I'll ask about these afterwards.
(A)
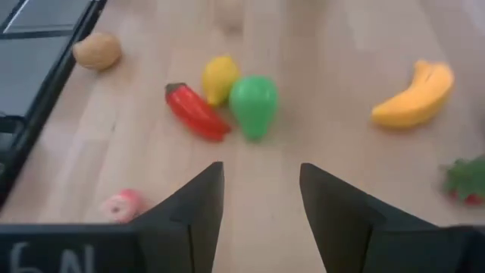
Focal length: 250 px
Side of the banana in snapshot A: right.
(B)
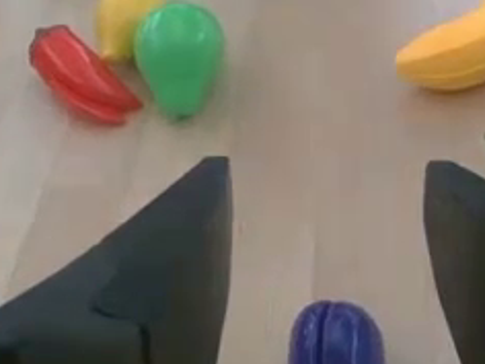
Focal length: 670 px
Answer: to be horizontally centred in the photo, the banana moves left.
